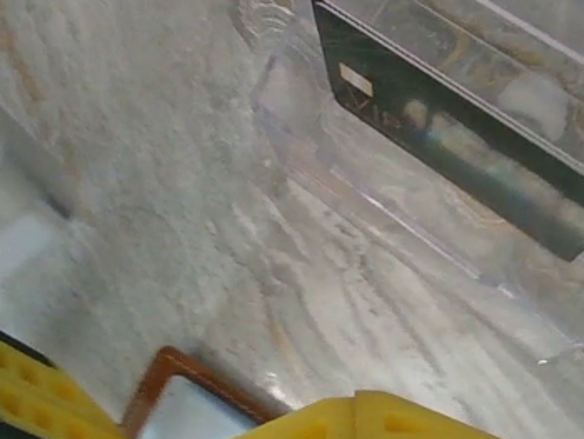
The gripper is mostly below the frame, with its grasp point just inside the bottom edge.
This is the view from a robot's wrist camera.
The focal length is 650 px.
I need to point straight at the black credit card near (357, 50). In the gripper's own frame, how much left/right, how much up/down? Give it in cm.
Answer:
0.2cm right and 3.2cm up.
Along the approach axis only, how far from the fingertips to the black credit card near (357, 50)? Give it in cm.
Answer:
9.1cm.
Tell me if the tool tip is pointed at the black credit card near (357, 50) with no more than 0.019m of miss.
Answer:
No.
